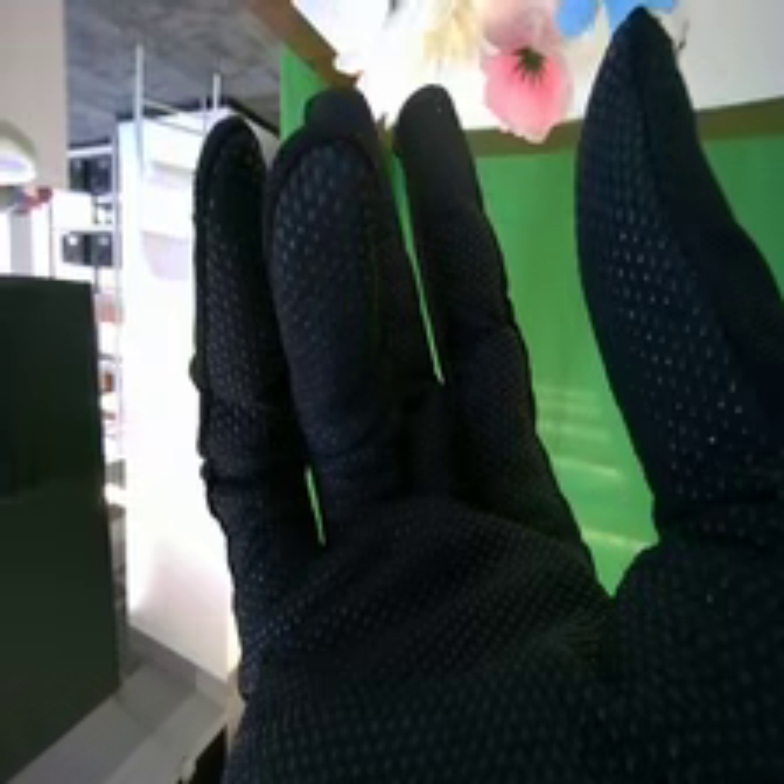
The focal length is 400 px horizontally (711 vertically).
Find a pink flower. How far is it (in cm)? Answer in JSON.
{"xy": [530, 78], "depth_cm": 21.3}
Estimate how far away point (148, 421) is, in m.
3.147
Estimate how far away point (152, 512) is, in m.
3.181
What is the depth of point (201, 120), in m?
2.697
